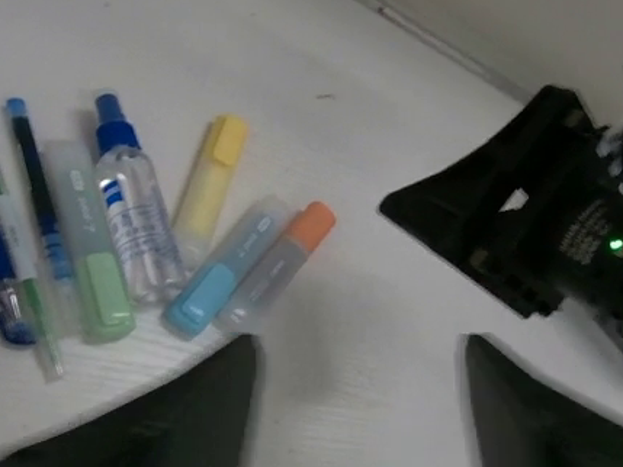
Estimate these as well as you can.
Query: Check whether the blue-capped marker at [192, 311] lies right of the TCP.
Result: nope
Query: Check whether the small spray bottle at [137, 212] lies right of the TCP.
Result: nope
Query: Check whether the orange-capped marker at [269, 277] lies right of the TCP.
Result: nope
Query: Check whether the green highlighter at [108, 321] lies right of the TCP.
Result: nope
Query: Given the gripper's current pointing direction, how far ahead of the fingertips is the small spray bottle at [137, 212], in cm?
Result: about 15.0cm
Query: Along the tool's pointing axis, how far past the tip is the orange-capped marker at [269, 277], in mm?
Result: about 162mm
